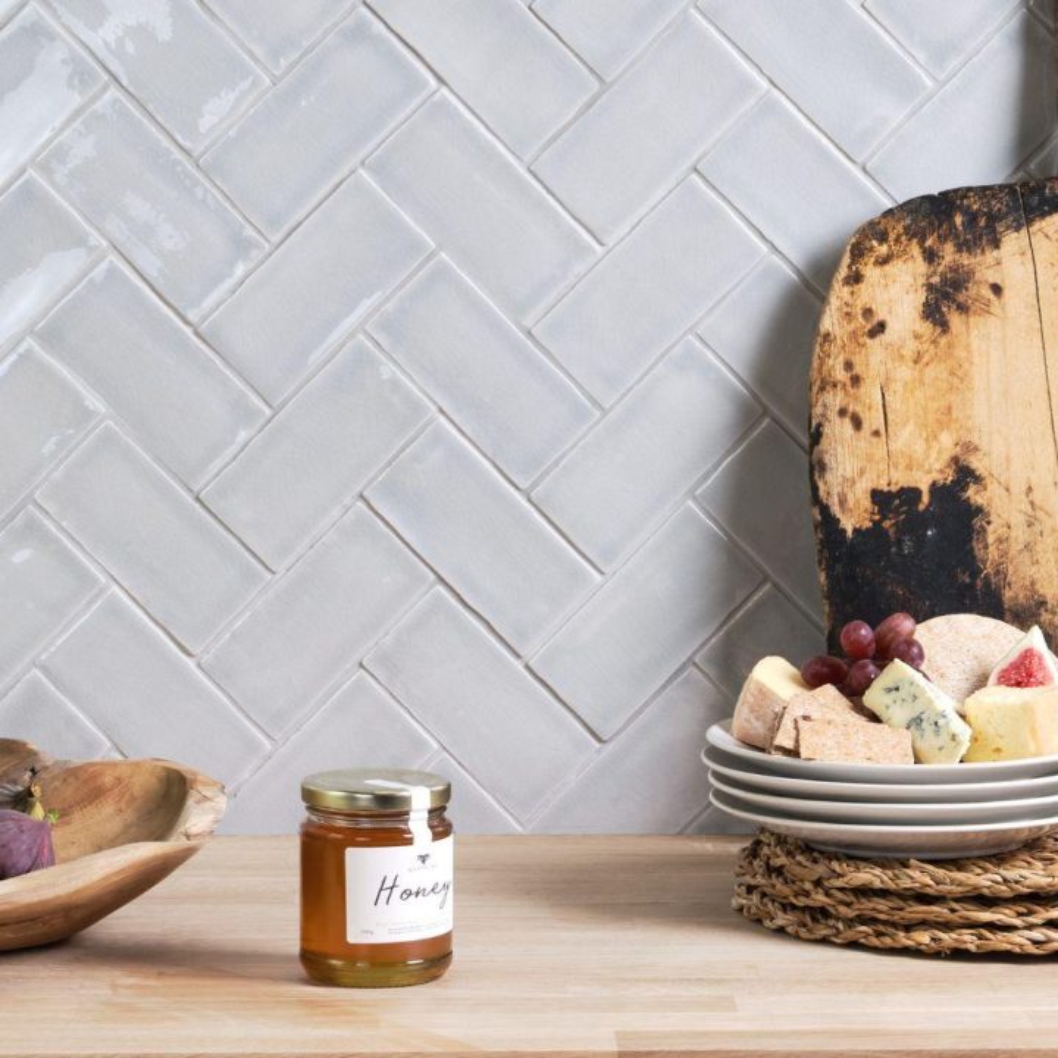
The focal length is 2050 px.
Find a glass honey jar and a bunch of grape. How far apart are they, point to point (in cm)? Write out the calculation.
Glass honey jar: pixel (376, 877), depth ≈ 89.6 cm
Bunch of grape: pixel (866, 654), depth ≈ 101.7 cm
Gap across the image ≈ 25.0 cm
Depth gap = 101.7 − 89.6 = 12.1 cm
Distance = √(gap across the image² + depth gap²) = √(25.0² + 12.1²) = 27.8 cm
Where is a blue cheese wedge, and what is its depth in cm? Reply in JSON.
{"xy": [920, 713], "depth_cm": 97.1}
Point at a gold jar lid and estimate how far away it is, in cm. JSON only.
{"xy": [375, 789], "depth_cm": 90.3}
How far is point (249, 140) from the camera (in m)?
1.21
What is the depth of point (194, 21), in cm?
120.6
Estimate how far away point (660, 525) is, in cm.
121.7
